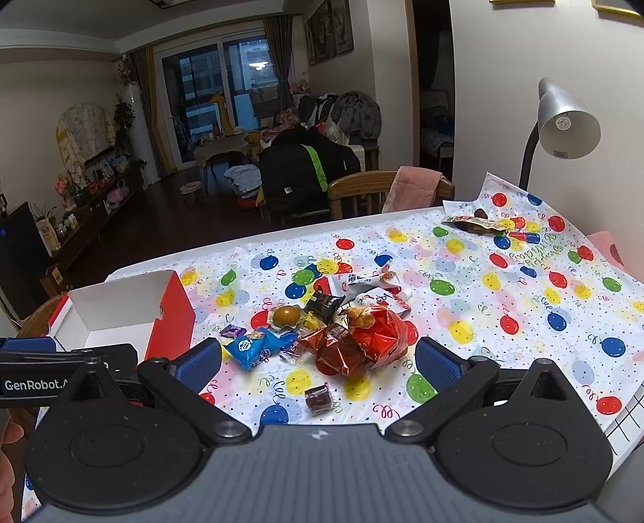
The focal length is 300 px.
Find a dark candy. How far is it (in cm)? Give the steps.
Pixel: (318, 398)
Edges: (306, 404), (331, 395)
Size in the image = √((331 − 306)² + (404 − 395)²) = 27 px
Physical size ≈ 3.2 cm
Distance = focal length × physical size ÷ size in the image = 300 × 3.2 ÷ 27 = 35.6 cm
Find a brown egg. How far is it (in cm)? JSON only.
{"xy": [287, 315], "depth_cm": 47.9}
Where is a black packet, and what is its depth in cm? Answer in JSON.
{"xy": [326, 304], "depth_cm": 48.1}
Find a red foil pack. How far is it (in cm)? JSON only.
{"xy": [336, 352], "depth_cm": 37.5}
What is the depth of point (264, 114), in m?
4.35
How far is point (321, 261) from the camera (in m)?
0.63
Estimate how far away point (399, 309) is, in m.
0.46
